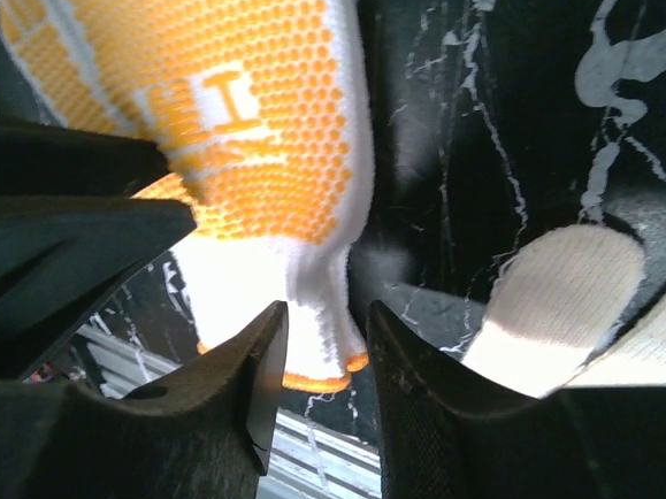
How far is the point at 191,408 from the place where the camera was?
0.06 m

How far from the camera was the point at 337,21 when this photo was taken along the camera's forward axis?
11.0 cm

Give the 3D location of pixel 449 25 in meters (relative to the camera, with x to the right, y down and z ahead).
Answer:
(0.028, -0.054, 0.108)

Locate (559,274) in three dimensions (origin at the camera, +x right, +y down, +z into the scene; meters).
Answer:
(0.062, 0.007, 0.122)

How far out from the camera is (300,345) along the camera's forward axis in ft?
0.55

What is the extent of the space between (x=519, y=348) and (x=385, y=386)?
0.07m

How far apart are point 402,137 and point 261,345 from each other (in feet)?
0.23

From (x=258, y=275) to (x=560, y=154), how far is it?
0.10 meters

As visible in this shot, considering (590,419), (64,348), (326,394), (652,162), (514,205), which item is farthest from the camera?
(64,348)

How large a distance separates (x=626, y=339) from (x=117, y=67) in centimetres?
17.9

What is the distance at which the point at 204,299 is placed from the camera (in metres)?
0.19

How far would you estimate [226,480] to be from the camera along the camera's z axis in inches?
2.43

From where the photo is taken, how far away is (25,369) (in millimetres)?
134

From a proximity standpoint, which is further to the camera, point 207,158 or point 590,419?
point 207,158

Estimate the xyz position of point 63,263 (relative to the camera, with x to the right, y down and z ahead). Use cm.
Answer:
(-7.7, 0.4, 12.9)

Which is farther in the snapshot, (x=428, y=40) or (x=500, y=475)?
(x=428, y=40)

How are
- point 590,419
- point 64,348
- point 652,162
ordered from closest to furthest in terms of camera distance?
1. point 590,419
2. point 652,162
3. point 64,348

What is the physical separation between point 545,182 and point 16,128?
6.05 inches

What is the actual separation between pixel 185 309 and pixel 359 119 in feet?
0.54

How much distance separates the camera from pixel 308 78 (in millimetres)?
120

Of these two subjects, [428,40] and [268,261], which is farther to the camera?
[268,261]

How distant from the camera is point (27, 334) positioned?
0.14 metres

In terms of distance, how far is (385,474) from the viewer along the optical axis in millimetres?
94
